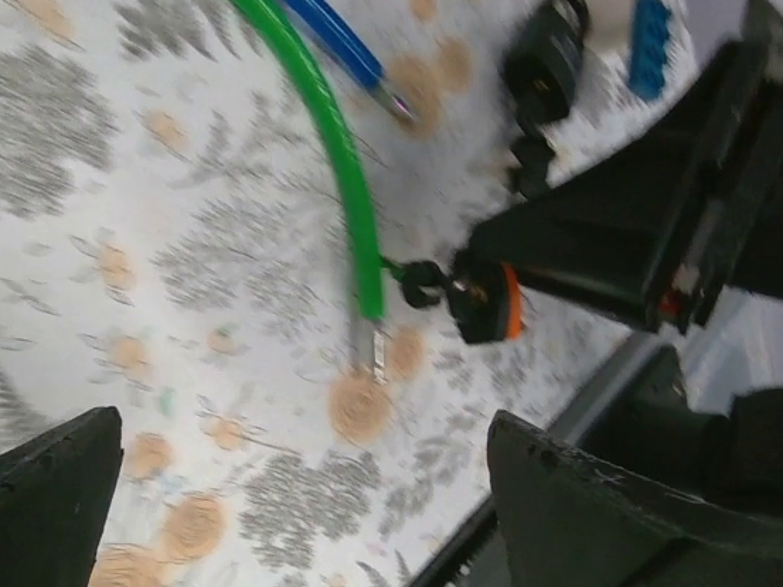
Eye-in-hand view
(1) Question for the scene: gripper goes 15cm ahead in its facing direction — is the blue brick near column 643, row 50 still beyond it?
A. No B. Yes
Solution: B
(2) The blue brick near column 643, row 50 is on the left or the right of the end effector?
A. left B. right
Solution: B
